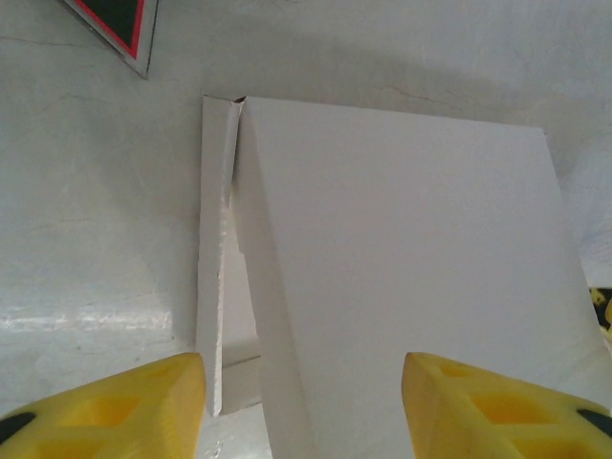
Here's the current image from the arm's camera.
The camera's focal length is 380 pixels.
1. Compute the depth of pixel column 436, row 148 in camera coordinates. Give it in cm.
Maybe 16.7cm.
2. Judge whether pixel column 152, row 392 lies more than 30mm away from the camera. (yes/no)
yes
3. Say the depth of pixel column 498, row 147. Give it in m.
Its depth is about 0.193m.
